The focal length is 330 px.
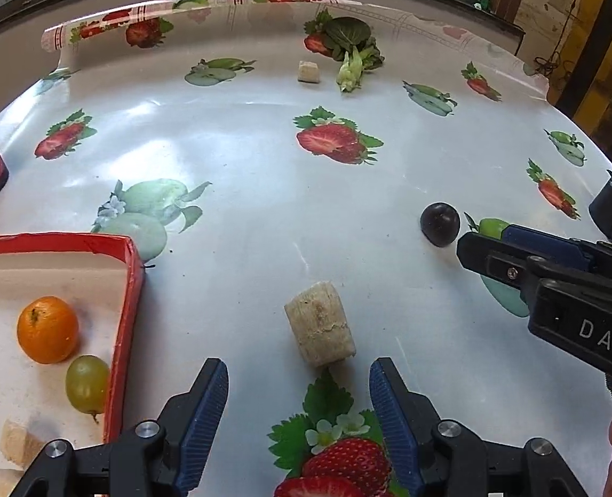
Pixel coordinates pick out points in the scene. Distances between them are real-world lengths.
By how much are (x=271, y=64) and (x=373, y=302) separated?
0.337 m

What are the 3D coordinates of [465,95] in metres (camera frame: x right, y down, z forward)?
(0.235, -0.233, 0.412)

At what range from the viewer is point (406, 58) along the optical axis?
43.5cm

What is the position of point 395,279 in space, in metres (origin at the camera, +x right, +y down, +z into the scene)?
(0.054, 0.018, 0.191)

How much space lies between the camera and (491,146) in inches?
12.76

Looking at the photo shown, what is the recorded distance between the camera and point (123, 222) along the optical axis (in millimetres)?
193

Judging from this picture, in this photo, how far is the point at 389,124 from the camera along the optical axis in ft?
1.001

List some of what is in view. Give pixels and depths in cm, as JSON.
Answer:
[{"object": "red-rimmed cardboard tray", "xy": [130, 298], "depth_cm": 13.4}, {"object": "orange mandarin", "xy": [47, 329], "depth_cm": 11.6}]

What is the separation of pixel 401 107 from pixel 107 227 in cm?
31.3

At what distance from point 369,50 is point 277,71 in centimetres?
13.3

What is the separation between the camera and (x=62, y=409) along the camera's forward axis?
0.379 ft

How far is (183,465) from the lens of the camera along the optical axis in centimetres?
6.3

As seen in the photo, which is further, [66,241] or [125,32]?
[125,32]

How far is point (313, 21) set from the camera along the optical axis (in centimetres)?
40.5

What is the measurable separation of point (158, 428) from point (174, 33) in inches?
19.70

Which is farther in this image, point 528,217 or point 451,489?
point 528,217

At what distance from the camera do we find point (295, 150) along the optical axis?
25.6cm

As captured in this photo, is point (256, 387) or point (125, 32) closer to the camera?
point (256, 387)
